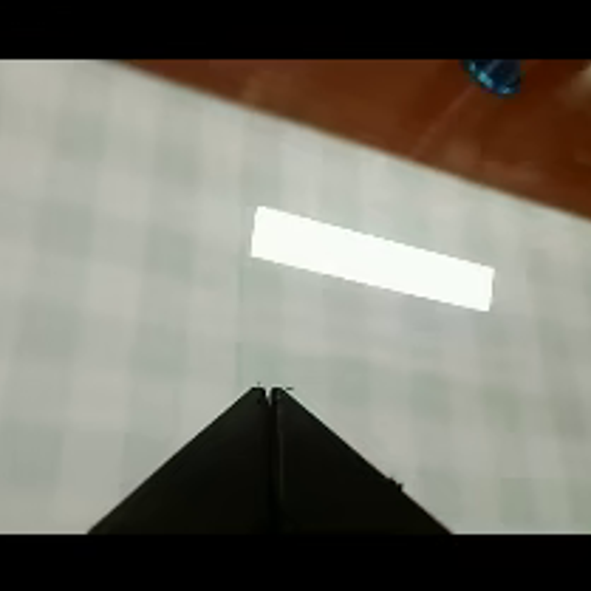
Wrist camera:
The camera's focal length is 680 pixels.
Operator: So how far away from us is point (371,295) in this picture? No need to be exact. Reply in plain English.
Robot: Maybe 57 cm.
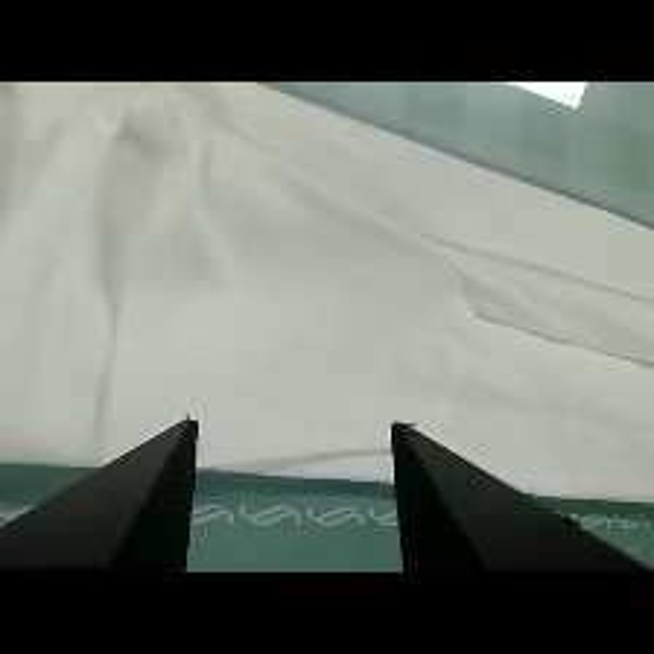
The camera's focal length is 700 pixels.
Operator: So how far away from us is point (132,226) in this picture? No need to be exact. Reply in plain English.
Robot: Maybe 30 cm.
